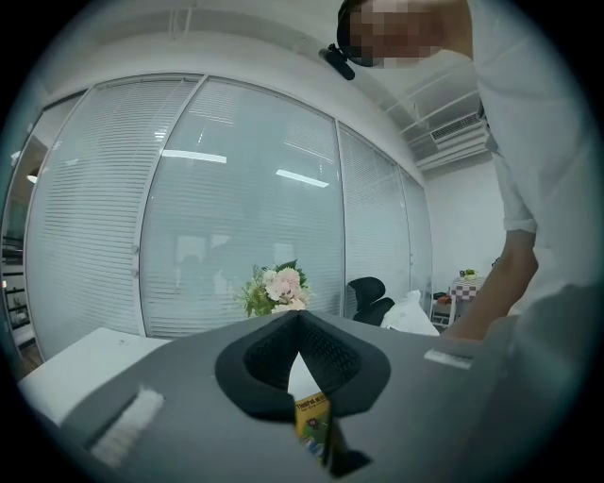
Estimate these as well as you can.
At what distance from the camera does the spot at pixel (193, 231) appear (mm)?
519 mm.
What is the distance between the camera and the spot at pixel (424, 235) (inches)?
67.1 in.
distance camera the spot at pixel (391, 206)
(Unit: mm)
1266 mm.
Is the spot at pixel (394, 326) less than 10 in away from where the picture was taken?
No.
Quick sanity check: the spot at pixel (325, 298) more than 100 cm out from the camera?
No.
